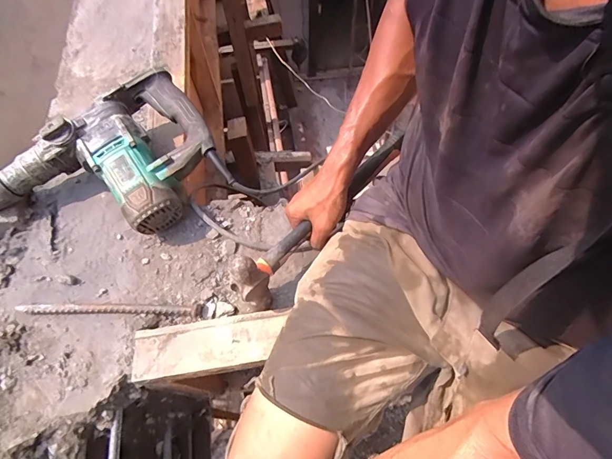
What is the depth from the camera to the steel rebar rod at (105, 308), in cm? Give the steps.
Edge pixels: (15, 308), (194, 308)
Real size across the view ~ 26.4 cm
Size in the image = 194 - 15 = 179 px
Focal length ~ 380 px
Depth = focal length * real size / size in the image = 380 * 26.4 / 179 = 56.0 cm
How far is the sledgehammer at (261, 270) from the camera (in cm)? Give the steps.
Edge pixels: (399, 131), (250, 312)
Real size across the view ~ 34.0 cm
Size in the image = sqrt((399 - 250)**2 + (312 - 131)**2) = 234 px
Depth = focal length * real size / size in the image = 380 * 34.0 / 234 = 55.2 cm
